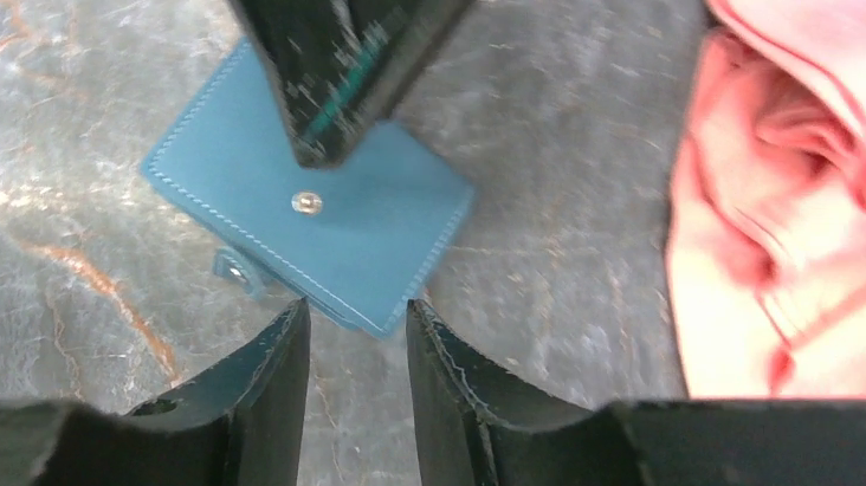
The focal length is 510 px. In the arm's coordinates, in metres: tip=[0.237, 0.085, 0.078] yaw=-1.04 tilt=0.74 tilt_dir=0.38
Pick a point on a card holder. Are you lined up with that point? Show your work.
Card holder: at (342, 232)
Going straight down, the gripper lands at: (346, 285)
Offset right in the image ≈ -0.001 m
Offset up in the image ≈ 0.018 m
Image right, in the arm's axes = (cos(yaw), sin(yaw)) = (cos(-1.04), sin(-1.04)) = (0.506, -0.862)
Image up, in the arm's axes = (-sin(yaw), cos(yaw)) = (0.862, 0.506)
Move = offset right × image right + offset up × image up = -0.001 × (0.506, -0.862) + 0.018 × (0.862, 0.506) = (0.015, 0.010) m
Target = tip + move = (0.237, 0.085) + (0.015, 0.010) = (0.252, 0.095) m
Distance to move = √(0.015² + 0.010²) = 0.018 m
Lined up (within 0.02 m)? 0.018 < 0.02, so yes
